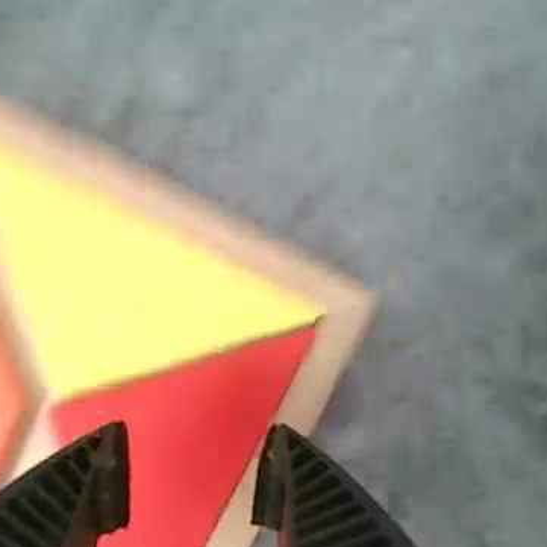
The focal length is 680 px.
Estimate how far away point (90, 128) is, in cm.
18.0
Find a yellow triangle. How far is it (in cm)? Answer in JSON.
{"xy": [120, 299], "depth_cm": 17.5}
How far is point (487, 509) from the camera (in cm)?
17.9
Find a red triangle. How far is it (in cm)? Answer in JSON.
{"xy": [197, 417], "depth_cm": 17.3}
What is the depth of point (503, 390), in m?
0.181
